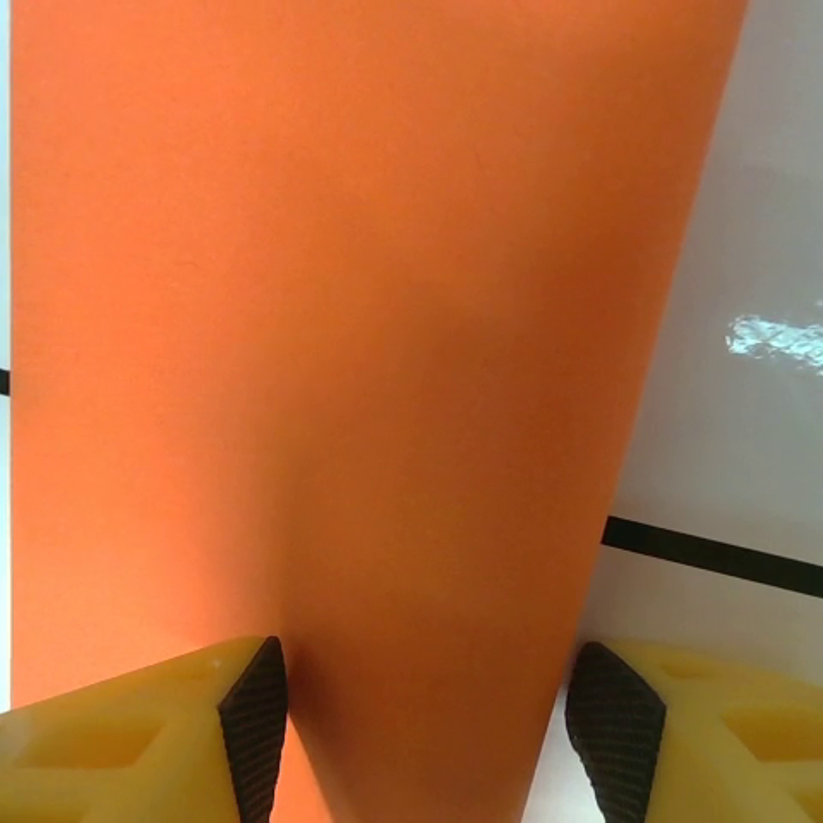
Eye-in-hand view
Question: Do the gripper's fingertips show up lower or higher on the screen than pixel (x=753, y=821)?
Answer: Higher

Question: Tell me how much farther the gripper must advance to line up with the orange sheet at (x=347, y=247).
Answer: 1.2 cm

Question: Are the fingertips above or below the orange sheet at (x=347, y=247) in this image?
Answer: Below

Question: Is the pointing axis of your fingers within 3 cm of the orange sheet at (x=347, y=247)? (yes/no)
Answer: No

